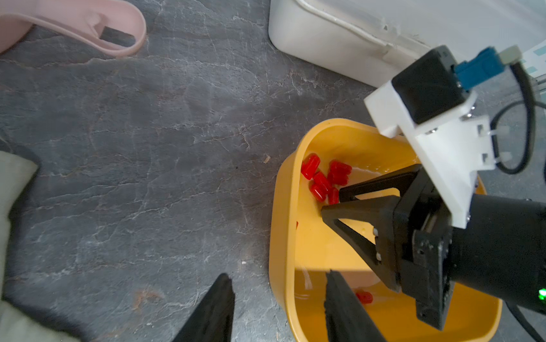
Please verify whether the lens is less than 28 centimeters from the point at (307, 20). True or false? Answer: True.
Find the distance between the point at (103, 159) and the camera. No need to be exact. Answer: 16 centimeters.
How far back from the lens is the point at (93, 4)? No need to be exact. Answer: 15 centimeters.
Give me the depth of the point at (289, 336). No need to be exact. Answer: 19 centimeters.
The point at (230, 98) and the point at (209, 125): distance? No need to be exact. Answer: 3 centimeters.
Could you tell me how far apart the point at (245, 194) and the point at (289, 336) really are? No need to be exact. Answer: 12 centimeters.
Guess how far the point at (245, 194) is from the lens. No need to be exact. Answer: 20 centimeters.
